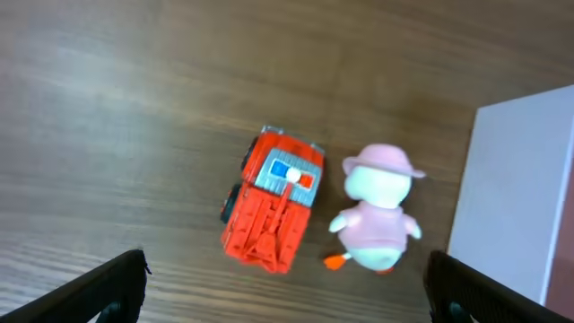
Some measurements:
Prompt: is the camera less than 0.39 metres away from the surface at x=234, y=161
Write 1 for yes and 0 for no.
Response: 1

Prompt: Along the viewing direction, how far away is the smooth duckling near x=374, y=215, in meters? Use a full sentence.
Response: By my estimate, the smooth duckling near x=374, y=215 is 0.230 metres from the camera.

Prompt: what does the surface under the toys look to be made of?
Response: It looks like wood or a wood-effect laminate.

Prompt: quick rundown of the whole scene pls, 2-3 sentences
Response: A red toy vehicle and a small duck-like figure in a pink hat and top sit side by side on a brown surface. A plain white box-like object is partly in view at the right edge. Two dark fingers poke in at the bottom corners.

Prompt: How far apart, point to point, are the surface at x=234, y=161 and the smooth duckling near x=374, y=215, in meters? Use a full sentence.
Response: Going straight from the surface at x=234, y=161 to the smooth duckling near x=374, y=215 covers 0.124 metres.

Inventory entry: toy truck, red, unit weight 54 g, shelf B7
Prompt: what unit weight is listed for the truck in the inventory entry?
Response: The listed unit weight is 54 g.

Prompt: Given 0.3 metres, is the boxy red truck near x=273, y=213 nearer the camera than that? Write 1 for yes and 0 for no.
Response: 1

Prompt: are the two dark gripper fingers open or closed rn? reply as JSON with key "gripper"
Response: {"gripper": "open"}

